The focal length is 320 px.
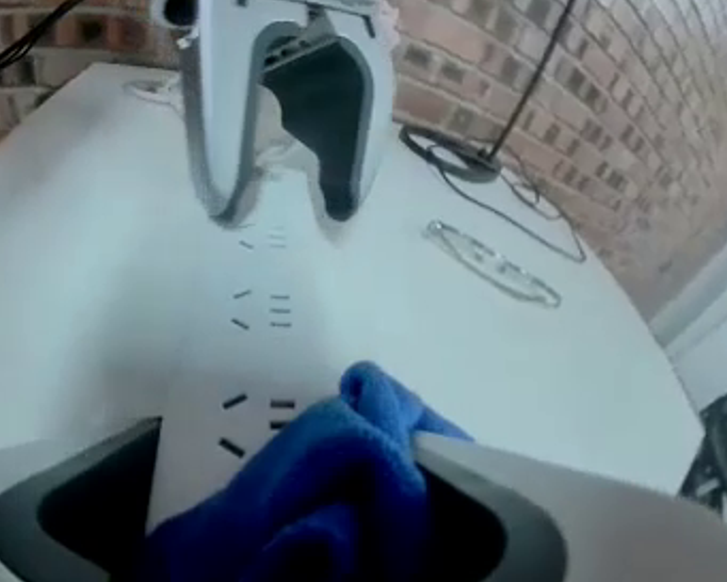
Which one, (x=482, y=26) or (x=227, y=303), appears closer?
(x=227, y=303)

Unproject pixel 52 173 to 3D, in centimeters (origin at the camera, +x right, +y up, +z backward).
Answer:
(-20.1, 7.7, -13.8)

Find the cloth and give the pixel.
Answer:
(276, 574)

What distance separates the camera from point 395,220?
28.2 centimetres

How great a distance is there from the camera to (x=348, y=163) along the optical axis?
0.165 m

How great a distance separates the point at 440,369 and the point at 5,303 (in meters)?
0.228

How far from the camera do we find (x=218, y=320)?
0.100m

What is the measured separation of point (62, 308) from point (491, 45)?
2.183 ft

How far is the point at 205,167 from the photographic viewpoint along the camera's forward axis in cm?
10.5

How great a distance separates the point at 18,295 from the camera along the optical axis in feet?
0.296

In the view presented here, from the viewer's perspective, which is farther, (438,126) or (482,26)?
(438,126)

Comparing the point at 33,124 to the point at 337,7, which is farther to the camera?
the point at 33,124

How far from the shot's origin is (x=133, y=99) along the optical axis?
0.241 meters

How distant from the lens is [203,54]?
8.9cm

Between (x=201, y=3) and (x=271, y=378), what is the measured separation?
139 mm

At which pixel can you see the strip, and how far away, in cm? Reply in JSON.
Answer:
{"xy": [261, 310], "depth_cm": 10.6}

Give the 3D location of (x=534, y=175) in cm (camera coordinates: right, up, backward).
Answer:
(42.7, 26.7, -75.4)

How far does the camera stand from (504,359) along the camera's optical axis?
0.227m

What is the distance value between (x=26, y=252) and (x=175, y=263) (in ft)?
0.268
